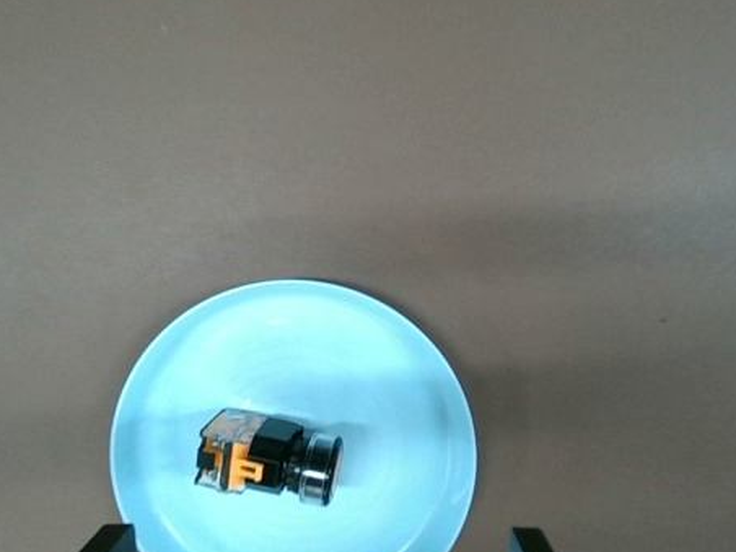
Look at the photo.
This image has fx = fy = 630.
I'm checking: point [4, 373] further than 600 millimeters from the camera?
nope
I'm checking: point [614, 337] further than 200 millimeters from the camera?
yep
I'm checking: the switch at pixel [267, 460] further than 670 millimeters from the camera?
nope
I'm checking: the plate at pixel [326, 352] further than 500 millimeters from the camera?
nope
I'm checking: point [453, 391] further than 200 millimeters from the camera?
yep
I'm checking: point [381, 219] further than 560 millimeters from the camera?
nope
